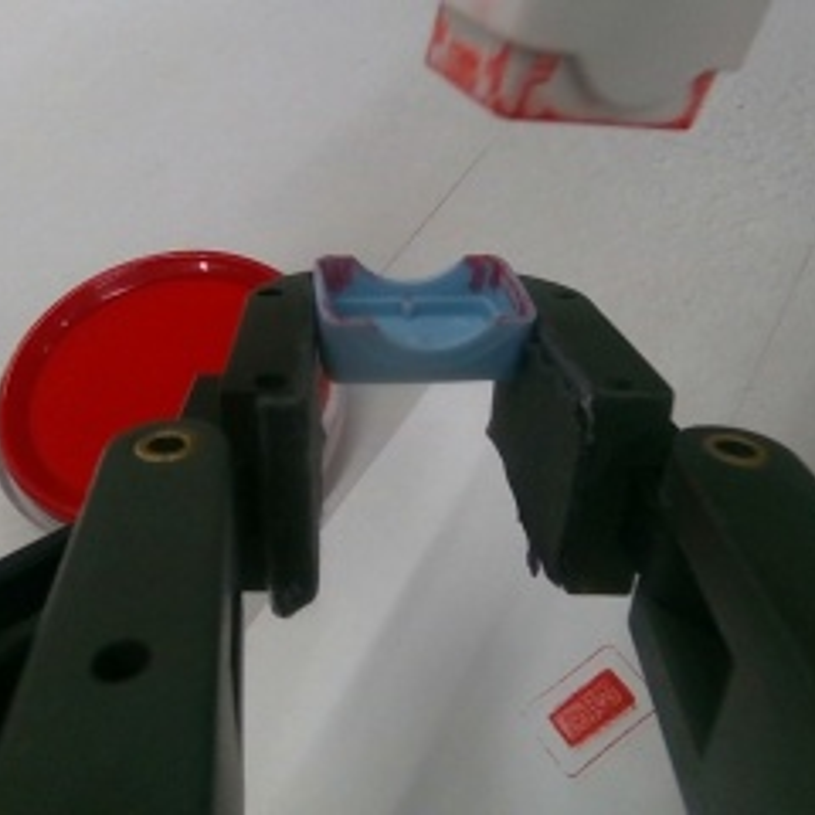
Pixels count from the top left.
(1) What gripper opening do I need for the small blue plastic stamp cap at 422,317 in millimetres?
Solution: 12 mm
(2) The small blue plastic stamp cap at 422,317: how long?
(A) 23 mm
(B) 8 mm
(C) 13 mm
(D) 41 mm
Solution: A
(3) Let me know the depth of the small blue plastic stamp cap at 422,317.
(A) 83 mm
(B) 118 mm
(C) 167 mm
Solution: A
